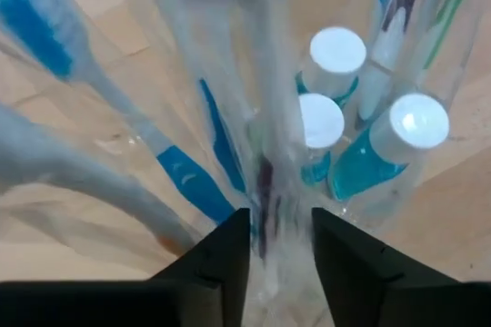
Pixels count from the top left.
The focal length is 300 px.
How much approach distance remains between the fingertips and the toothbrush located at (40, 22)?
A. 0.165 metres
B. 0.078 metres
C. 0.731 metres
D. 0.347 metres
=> A. 0.165 metres
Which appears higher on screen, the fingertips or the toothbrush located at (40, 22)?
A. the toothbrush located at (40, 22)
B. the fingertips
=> A. the toothbrush located at (40, 22)
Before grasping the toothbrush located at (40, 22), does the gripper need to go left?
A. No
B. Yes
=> B. Yes
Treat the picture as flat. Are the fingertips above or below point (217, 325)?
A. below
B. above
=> B. above
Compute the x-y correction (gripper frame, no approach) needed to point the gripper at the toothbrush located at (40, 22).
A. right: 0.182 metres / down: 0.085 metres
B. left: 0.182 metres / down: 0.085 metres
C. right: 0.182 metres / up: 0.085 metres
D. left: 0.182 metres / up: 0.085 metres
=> D. left: 0.182 metres / up: 0.085 metres
